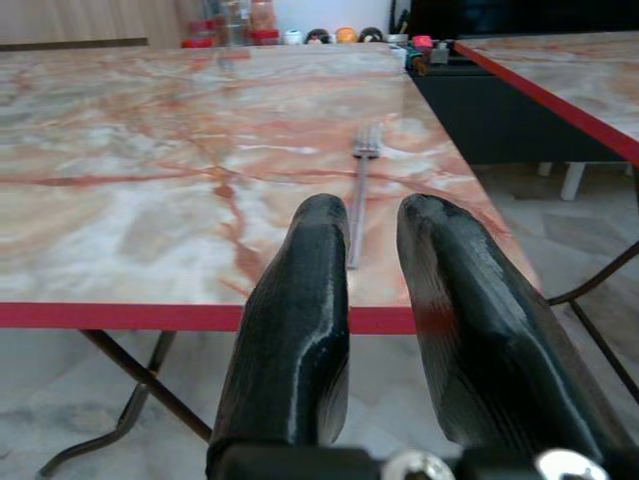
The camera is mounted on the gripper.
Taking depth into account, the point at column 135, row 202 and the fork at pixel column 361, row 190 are 17.4 cm apart.
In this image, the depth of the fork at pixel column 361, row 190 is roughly 30.8 cm.
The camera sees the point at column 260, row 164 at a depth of 36.0 cm.
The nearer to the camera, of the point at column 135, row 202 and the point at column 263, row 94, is the point at column 135, row 202.
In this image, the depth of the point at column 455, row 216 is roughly 7.8 cm.
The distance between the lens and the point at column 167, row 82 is 71.1 cm.
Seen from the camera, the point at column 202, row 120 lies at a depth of 48.6 cm.
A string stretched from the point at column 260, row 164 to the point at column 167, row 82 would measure 46.3 cm.
